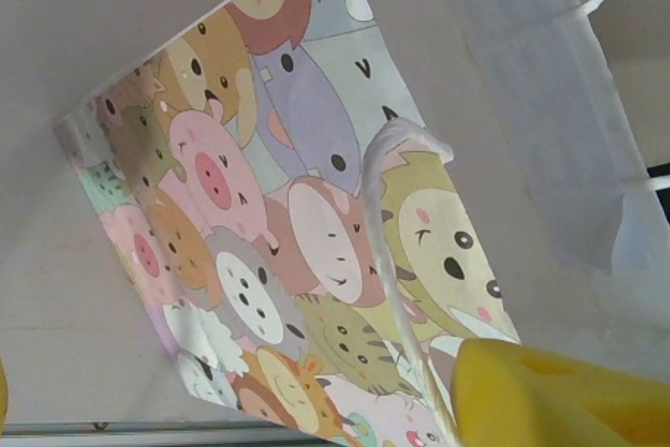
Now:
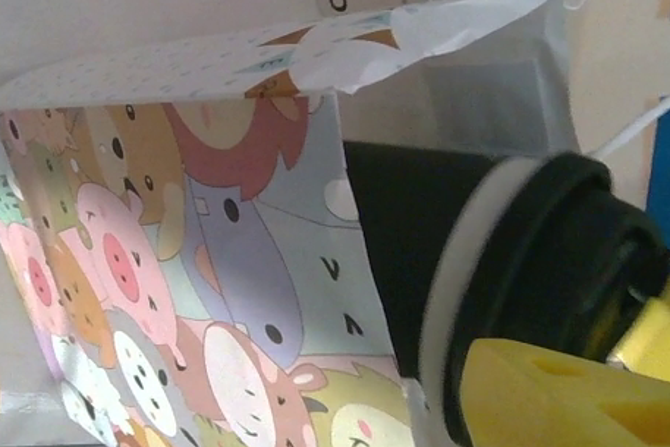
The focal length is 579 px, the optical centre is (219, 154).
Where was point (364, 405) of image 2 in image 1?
[417, 191]
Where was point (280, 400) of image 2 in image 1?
[356, 228]
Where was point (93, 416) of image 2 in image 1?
[210, 378]
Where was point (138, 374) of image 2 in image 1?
[242, 290]
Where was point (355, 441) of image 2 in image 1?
[420, 234]
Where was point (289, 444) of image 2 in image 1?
[372, 271]
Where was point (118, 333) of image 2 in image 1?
[219, 256]
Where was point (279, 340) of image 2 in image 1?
[343, 166]
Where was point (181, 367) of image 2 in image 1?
[275, 250]
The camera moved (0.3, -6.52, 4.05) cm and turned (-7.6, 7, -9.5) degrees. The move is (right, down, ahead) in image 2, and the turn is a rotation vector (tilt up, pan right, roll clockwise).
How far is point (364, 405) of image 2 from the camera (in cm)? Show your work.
Match in image 1: (417, 191)
Lens distortion: small
With the camera's turn undone = (417, 191) rotated by (7.6, -7, 9.5) degrees = (338, 140)
Shift in y = 140 - 405 = -265 px
Pixels from centre = 140 - 154 = -14 px
Depth = (focal length · move down - pixels from centre · move ahead) / shift = (579 · (-6.52) - (-14) · 4.05) / (-265) = (-3775.08 - (-56.7)) / (-265) = -3718.38 / (-265) = 14.0 cm
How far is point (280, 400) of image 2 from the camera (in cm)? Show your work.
Match in image 1: (356, 228)
Lens distortion: small
With the camera's turn undone = (356, 228) rotated by (7.6, -7, 9.5) degrees = (275, 166)
Shift in y = 166 - 400 = -234 px
Pixels from centre = 166 - 154 = 12 px
Depth = (focal length · move down - pixels from centre · move ahead) / shift = (579 · (-6.52) - 12 · 4.05) / (-234) = (-3775.08 - 48.6) / (-234) = -3823.68 / (-234) = 16.3 cm
